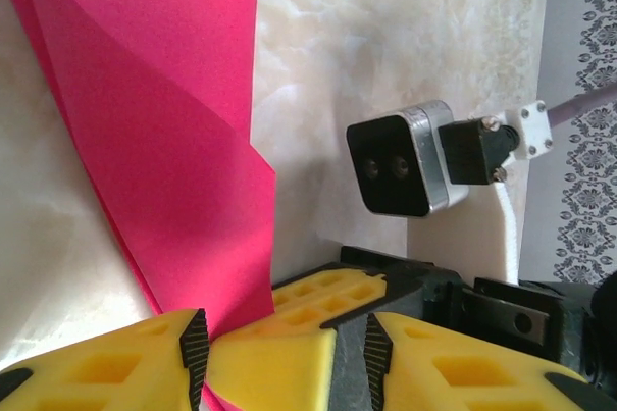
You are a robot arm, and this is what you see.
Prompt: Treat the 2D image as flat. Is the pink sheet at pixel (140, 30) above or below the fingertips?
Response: In the 2D image, the pink sheet at pixel (140, 30) is above the fingertips.

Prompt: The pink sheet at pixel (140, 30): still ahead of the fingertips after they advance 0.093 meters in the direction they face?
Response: No

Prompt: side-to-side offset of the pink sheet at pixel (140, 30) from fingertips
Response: The lateral offset of the pink sheet at pixel (140, 30) from the gripper fingertips is 4.0 centimeters to the left.

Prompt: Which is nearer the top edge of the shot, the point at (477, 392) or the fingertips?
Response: The fingertips are closer to the top edge than the point at (477, 392).

